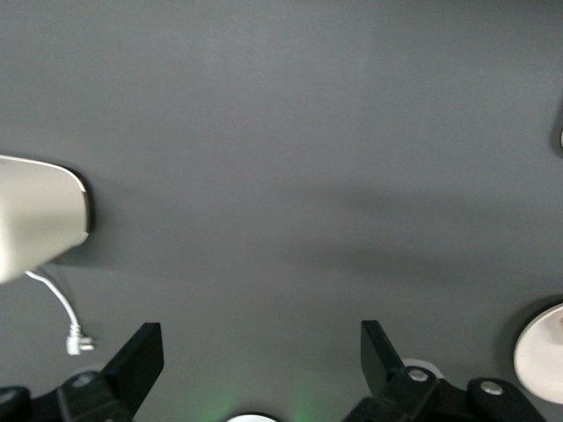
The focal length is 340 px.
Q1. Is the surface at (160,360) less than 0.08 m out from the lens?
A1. No.

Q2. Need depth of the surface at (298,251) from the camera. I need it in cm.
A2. 53.8 cm.

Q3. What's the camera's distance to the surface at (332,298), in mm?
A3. 559 mm.

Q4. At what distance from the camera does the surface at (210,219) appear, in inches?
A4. 21.1 in.

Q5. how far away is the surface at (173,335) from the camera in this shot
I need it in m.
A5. 0.613 m.

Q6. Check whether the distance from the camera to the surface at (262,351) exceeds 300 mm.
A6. Yes.

